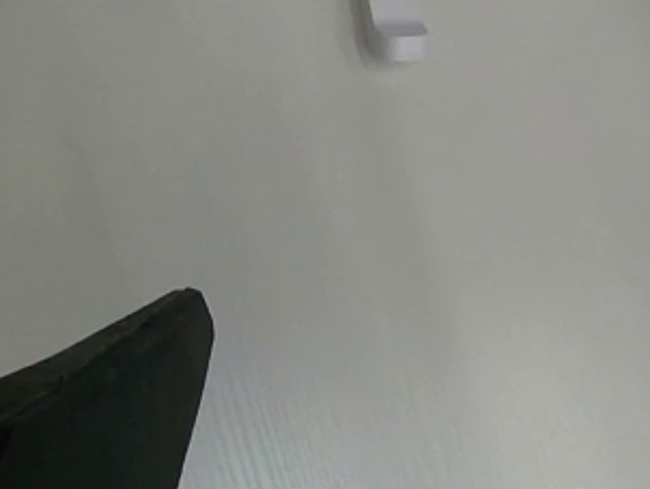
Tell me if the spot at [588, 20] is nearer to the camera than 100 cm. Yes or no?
Yes.
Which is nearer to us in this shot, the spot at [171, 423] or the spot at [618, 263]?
The spot at [171, 423] is closer.
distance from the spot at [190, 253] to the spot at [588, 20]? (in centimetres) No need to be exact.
Best guess: 29 cm.
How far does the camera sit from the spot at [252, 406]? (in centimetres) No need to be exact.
Close to 41 cm.
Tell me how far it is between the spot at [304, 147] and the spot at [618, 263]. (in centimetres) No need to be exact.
Estimated: 20 cm.
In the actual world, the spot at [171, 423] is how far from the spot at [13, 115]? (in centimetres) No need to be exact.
Roughly 31 cm in a straight line.
